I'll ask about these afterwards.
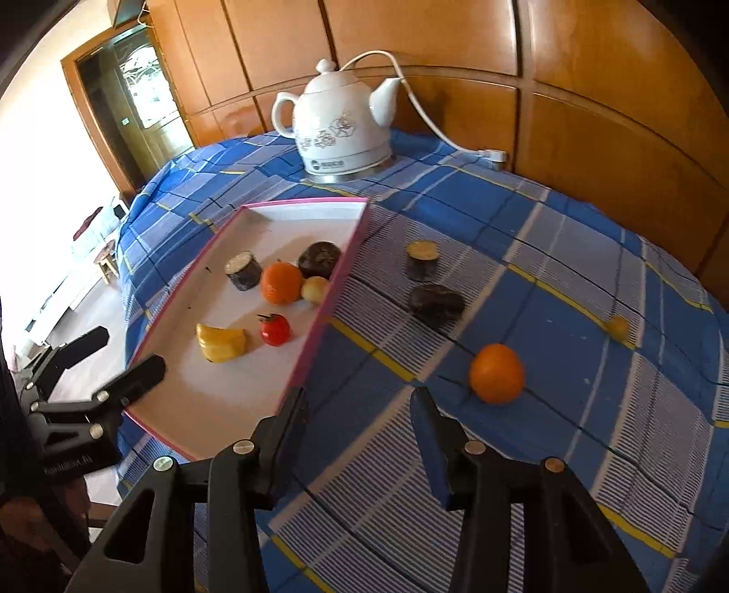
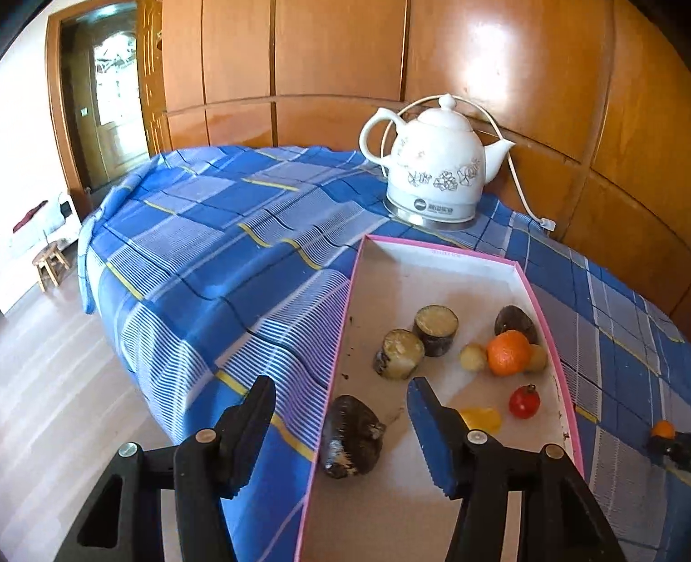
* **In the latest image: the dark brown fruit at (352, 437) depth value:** 0.13 meters
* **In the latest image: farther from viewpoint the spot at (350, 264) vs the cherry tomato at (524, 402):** the spot at (350, 264)
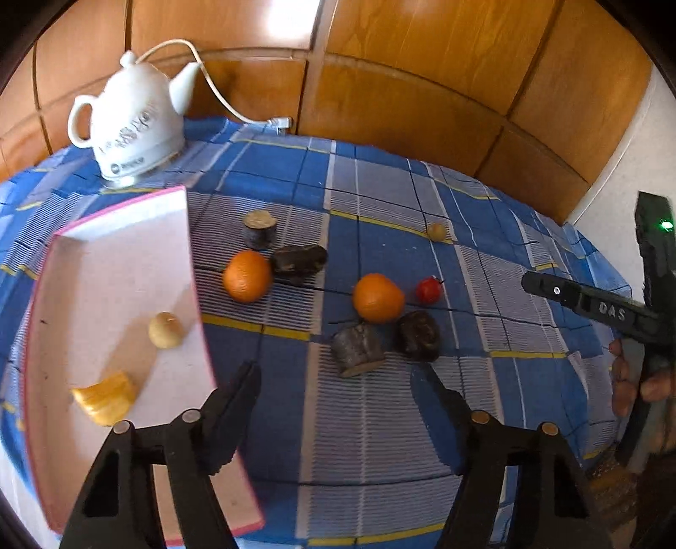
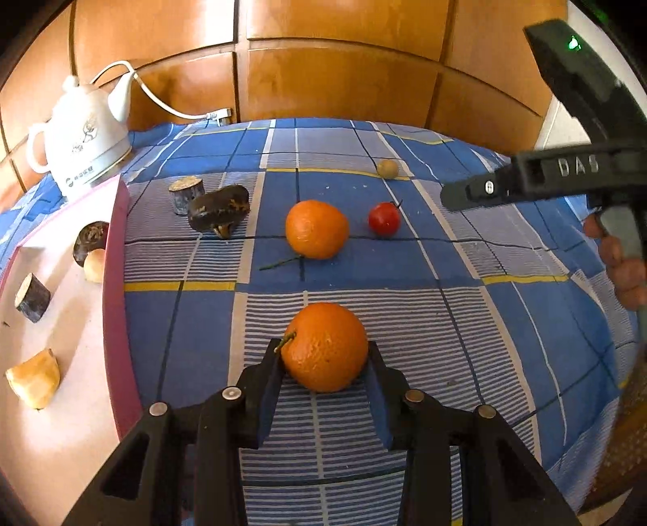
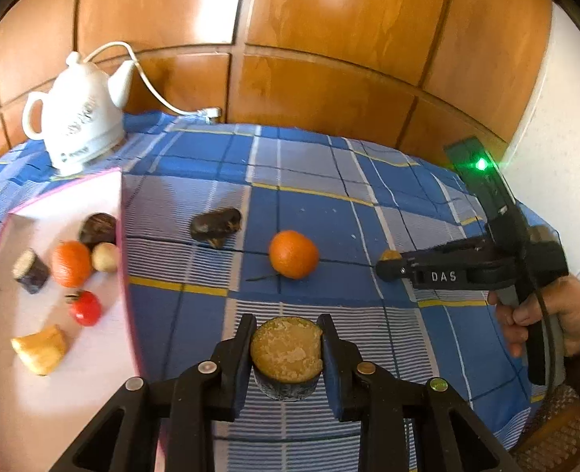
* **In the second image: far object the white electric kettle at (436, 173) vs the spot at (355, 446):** the white electric kettle at (436, 173)
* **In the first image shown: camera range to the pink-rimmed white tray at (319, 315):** 0.21 meters
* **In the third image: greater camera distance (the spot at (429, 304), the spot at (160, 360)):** the spot at (429, 304)
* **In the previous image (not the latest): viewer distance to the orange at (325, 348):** 0.09 meters
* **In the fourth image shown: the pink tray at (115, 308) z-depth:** 0.11 meters
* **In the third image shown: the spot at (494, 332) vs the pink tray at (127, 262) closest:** the pink tray at (127, 262)
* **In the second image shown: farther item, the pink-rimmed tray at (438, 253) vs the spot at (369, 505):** the pink-rimmed tray at (438, 253)
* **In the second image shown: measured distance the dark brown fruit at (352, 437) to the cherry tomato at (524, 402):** 0.13 meters
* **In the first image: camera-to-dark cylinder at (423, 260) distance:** 0.24 meters
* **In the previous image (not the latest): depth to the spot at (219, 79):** 0.31 meters
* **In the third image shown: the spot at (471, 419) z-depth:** 0.07 meters
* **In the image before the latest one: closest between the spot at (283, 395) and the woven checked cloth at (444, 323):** the spot at (283, 395)
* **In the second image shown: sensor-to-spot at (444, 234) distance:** 0.38 meters
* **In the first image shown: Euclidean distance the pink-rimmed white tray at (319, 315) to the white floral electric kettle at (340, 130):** 0.28 meters
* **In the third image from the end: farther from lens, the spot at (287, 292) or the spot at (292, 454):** the spot at (287, 292)
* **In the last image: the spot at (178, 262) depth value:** 0.19 meters
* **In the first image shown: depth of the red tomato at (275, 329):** 0.22 meters
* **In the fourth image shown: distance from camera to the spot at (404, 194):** 0.24 meters
